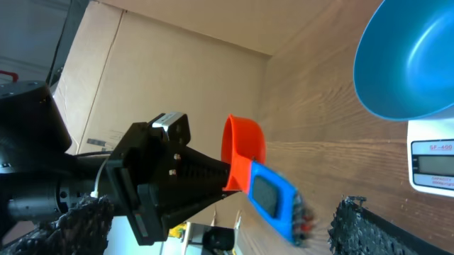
Q: Which side should the blue bowl near [404, 60] be moved toward, right or left in this photo, to come in line with the gripper?
A. left B. right
A: A
Q: As pictured, is the white scale near [430, 132] to the left or the right of the gripper fingers?
A. left B. right
A: B
Q: For moving the blue bowl near [404, 60] to the white scale near [430, 132], state the direction in the image: up or down.
A. up B. down
A: B
